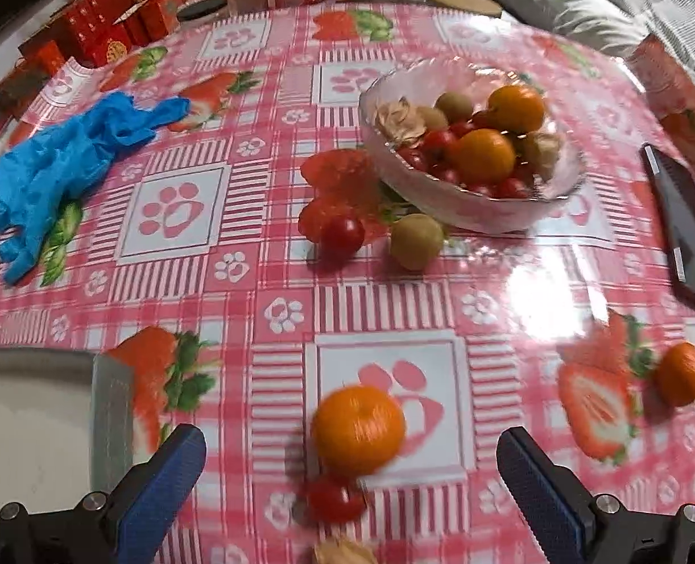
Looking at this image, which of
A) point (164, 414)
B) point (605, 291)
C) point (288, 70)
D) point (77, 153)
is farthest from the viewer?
point (288, 70)

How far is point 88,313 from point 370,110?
0.662ft

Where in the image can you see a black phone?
(685,223)

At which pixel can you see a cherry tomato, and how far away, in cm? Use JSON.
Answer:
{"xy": [342, 234], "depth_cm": 17.1}

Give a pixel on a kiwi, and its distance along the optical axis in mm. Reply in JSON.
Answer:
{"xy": [417, 241], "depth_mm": 163}

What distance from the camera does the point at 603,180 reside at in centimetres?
21.4

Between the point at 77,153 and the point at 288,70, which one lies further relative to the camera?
the point at 288,70

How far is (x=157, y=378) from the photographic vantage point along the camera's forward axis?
0.158 m

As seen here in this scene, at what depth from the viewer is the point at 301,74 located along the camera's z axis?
0.865 feet

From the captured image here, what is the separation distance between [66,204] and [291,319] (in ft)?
0.745

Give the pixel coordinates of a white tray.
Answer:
[16, 439]

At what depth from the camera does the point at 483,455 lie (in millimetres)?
139

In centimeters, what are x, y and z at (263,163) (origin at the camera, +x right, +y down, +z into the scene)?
(-5.4, -7.8, 21.5)

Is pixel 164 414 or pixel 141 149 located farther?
pixel 141 149

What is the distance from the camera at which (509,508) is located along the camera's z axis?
0.127m

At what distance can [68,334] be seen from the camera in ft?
0.557

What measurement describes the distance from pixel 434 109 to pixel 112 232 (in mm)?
224

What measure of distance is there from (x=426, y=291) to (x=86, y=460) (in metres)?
0.209

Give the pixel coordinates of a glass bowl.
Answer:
[545, 212]

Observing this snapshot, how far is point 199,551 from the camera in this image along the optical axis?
0.120 metres

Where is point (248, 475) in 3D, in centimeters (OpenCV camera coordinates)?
(-4.6, 8.7, 13.8)

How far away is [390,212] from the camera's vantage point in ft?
0.643
